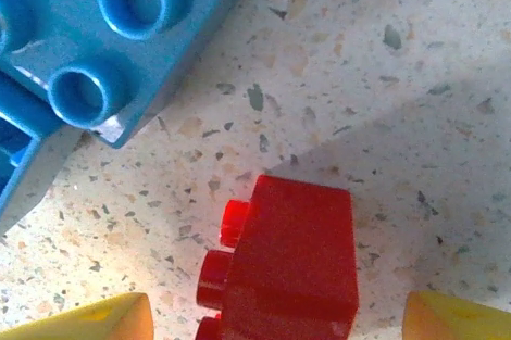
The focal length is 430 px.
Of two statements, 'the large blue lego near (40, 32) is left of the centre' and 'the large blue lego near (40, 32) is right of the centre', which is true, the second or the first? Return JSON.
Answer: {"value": "the first"}
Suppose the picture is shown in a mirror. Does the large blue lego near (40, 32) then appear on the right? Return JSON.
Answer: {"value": "yes"}
